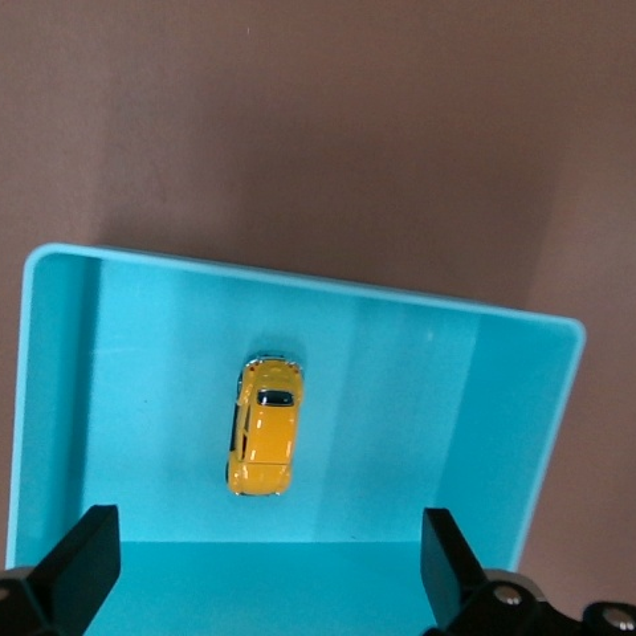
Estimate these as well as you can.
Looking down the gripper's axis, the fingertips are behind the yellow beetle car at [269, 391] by 18 cm.
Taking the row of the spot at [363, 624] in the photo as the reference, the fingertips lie above it.
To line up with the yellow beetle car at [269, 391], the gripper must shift left.
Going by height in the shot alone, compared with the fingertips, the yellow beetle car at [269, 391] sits higher.
